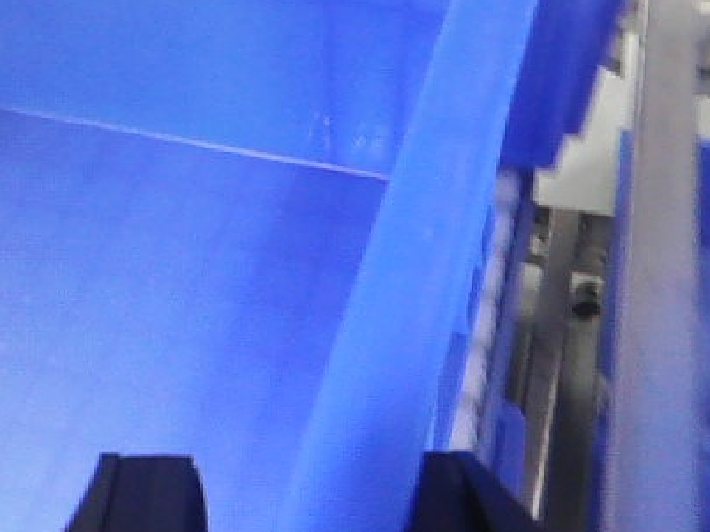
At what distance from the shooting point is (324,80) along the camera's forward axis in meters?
0.319

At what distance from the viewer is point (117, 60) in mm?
323

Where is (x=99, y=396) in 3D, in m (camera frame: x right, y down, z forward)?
(-0.087, 0.045, 0.290)

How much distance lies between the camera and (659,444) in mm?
377

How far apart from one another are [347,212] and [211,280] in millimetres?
58

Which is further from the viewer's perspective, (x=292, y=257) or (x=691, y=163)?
(x=691, y=163)

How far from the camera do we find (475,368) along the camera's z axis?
0.412 meters

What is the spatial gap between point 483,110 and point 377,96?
0.153 m

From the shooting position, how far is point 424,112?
0.528 ft

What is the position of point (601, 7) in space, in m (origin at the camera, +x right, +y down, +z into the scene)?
(0.102, -0.107, 0.376)

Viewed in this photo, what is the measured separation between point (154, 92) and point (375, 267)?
0.235 m

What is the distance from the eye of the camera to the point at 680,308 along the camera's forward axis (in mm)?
433

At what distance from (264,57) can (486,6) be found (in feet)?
0.456

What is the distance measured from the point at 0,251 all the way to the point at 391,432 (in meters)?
0.272

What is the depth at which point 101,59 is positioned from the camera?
325 mm

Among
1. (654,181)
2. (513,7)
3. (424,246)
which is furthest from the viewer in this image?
(654,181)

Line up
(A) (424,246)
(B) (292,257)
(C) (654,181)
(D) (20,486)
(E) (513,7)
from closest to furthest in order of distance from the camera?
(A) (424,246) < (E) (513,7) < (D) (20,486) < (B) (292,257) < (C) (654,181)

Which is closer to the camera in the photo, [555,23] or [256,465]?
[256,465]

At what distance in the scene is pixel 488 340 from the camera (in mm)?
428

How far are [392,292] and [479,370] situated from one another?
31.2 centimetres

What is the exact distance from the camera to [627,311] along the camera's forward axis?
0.428 metres

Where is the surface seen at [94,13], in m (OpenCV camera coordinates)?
(-0.096, -0.093, 0.316)
